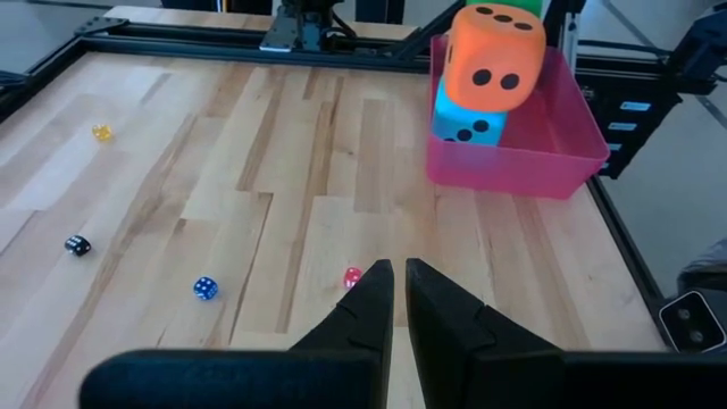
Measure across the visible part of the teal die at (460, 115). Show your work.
Real span ≈ 7.8 cm
Edge pixels: (435, 106), (502, 131)
Span in the image = √((502 - 435)² + (131 - 106)²) = 72 px
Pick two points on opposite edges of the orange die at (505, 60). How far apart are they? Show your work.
Real span ≈ 8.6 cm
Edge pixels: (448, 52), (541, 65)
Span in the image = √((541 - 448)² + (65 - 52)²) = 94 px
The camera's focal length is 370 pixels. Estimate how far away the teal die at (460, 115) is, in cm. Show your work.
Distance = focal length · real span / span in the image = 370 · 7.8 / 72 = 40.1 cm
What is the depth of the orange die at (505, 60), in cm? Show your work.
Distance = focal length · real span / span in the image = 370 · 8.6 / 94 = 33.9 cm
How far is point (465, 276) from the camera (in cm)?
34.4
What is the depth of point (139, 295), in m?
0.314
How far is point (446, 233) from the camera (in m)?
0.377
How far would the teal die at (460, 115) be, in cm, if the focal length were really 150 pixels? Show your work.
Distance = focal length · real span / span in the image = 150 · 7.8 / 72 = 16.2 cm
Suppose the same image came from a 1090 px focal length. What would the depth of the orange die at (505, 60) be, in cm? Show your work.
Distance = focal length · real span / span in the image = 1090 · 8.6 / 94 = 99.7 cm
